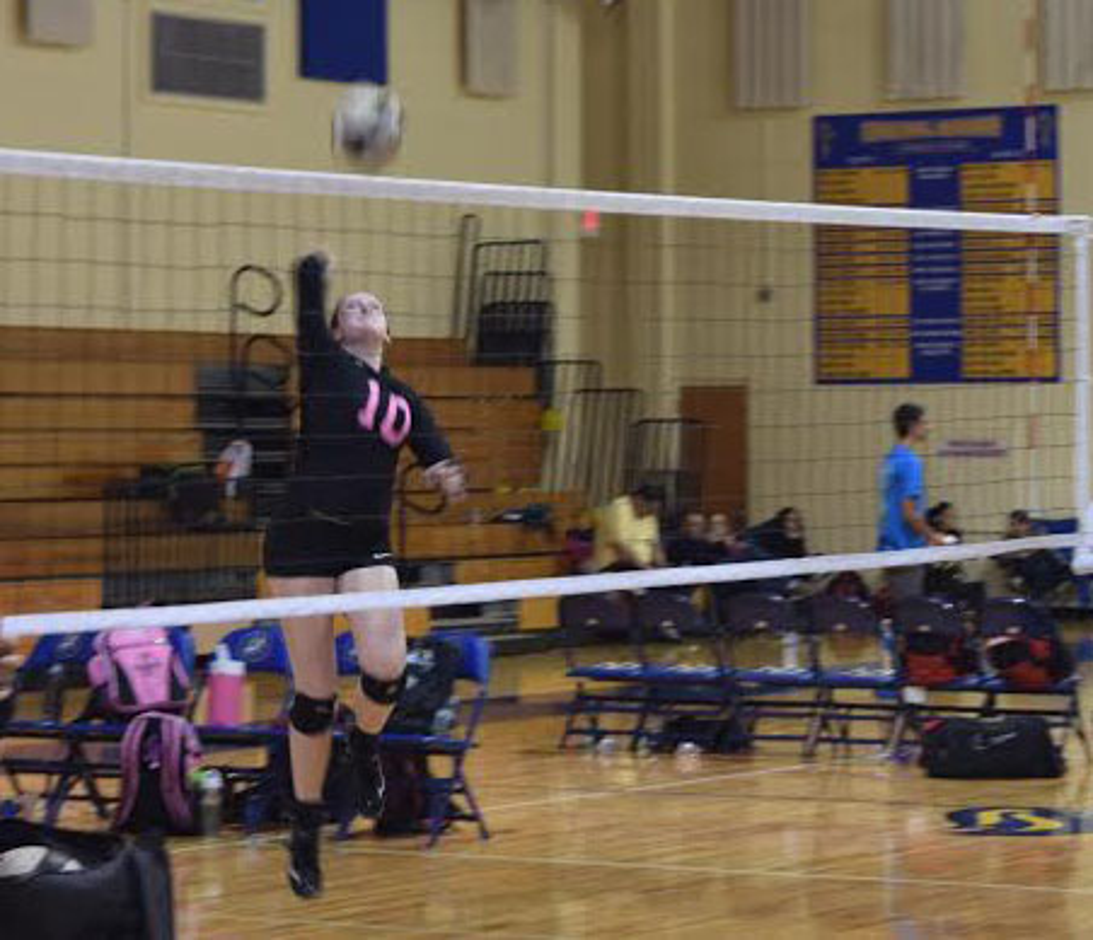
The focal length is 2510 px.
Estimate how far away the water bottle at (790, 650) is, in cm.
1552.3
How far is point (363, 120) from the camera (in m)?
8.65
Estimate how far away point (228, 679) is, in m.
11.91
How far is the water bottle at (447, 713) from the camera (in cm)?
1100.0
